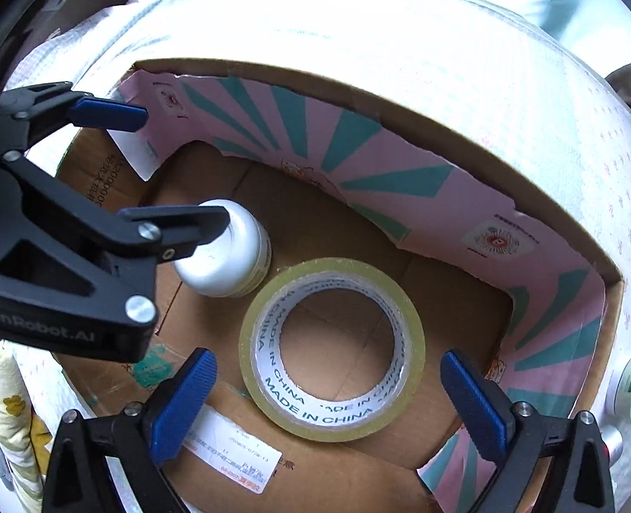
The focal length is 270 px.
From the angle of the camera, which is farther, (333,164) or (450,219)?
(333,164)

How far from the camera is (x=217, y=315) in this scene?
0.171 meters

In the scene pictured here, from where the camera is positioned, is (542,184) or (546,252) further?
(542,184)

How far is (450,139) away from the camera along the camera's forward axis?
7.7 centimetres

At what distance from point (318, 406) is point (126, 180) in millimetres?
216

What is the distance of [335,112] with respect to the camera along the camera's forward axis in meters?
0.096

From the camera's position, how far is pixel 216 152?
0.635ft

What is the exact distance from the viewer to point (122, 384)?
97 mm

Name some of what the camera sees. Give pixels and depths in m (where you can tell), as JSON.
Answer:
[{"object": "open cardboard box", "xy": [555, 240]}, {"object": "yellow tape roll", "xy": [333, 348], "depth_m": 0.159}]

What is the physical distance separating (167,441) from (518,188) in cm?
14.7

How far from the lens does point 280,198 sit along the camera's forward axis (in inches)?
7.03

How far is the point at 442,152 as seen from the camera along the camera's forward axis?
0.267ft

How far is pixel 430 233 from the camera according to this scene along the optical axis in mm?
128

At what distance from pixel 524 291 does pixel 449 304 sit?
51 mm

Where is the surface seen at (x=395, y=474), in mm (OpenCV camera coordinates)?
(48, 132, 116)

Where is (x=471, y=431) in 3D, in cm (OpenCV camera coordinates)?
(5.6, 6.2, 6.8)

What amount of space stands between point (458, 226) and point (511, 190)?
3.7 cm
